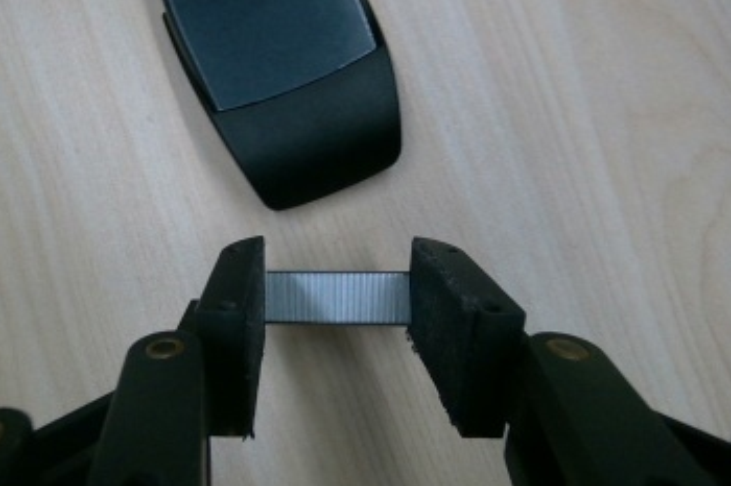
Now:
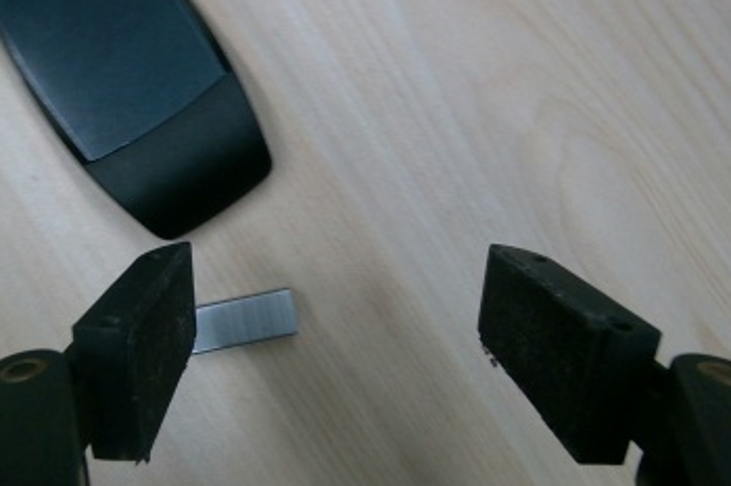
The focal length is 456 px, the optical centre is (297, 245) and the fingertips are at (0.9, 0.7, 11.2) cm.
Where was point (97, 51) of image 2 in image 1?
out of view
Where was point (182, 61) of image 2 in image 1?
[335, 27]
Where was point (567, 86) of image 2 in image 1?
out of view
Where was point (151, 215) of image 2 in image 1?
[264, 179]
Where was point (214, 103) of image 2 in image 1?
[358, 75]
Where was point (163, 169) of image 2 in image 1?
[290, 134]
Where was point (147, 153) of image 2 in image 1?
[278, 114]
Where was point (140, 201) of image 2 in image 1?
[258, 162]
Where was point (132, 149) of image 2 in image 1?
[264, 106]
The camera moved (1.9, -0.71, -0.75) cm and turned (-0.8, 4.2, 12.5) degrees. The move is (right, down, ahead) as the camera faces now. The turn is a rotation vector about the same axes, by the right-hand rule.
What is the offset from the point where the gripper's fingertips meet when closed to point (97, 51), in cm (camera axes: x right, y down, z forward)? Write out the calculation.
Match in image 1: out of view, so can't triangulate
Depth by eye ~ 11.8 cm
Right of the camera = (x - centre x) * depth / focal length = (97 - 297) * 11.8 / 456 = -5.2 cm
Down from the camera = (y - centre y) * depth / focal length = (51 - 245) * 11.8 / 456 = -5.0 cm
From the fingertips = (right, down, depth) - fingertips = (-5.2, -5.0, 11.8) - (0.9, 0.7, 11.2) = (-6.1, -5.7, 0.6) cm
If I closed now, would that point be between the fingertips? no
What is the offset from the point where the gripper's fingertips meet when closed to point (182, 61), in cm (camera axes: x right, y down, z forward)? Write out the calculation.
Match in image 1: (335, 27)
Lens distortion: small
With the camera's turn undone = (335, 27) rotated by (0.8, -4.2, -12.5) degrees = (253, 20)
Disparity in x = 253 - 182 = 71 px
Pixels from centre = 253 - 297 = -44 px
Depth = (focal length * move right - pixels from centre * move ahead) / disparity = (456 * 1.9 - (-44) * (-0.75)) / 71 = (866.4 - 33) / 71 = 833.4 / 71 = 11.7 cm
Right of the camera = (x - centre x) * depth / focal length = (182 - 297) * 11.7 / 456 = -3.0 cm
Down from the camera = (y - centre y) * depth / focal length = (61 - 245) * 11.7 / 456 = -4.7 cm
From the fingertips = (right, down, depth) - fingertips = (-3.0, -4.7, 11.7) - (0.9, 0.7, 11.2) = (-3.9, -5.4, 0.5) cm
If I closed now, would that point be between the fingertips? no
